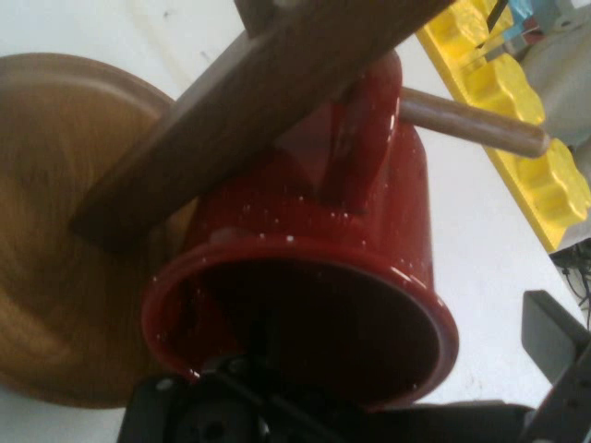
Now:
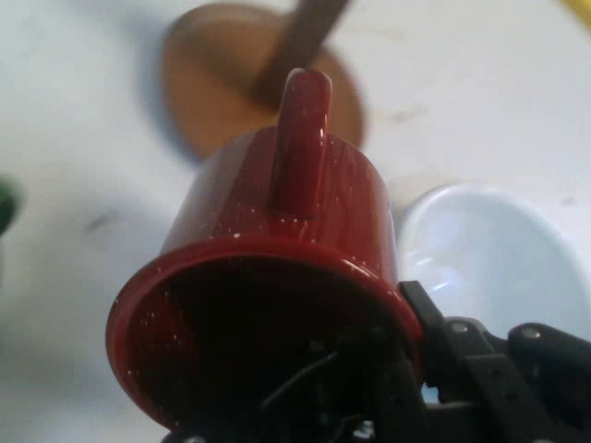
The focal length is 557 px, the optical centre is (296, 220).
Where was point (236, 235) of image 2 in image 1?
moved
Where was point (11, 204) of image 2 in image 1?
out of view
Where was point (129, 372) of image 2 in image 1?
moved
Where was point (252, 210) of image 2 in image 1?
moved
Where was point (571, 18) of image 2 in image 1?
[486, 177]
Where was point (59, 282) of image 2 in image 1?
out of view
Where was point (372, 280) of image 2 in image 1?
moved
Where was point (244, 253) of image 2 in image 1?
moved
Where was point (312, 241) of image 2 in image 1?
moved
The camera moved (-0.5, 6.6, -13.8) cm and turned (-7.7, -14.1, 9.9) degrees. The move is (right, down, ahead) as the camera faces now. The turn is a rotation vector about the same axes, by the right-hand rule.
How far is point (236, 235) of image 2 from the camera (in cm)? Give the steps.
In image 1: it moved, so can't triangulate
Depth by eye: about 13.4 cm
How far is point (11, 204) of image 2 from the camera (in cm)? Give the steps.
In image 1: out of view, so can't triangulate
Depth by eye: about 28.6 cm
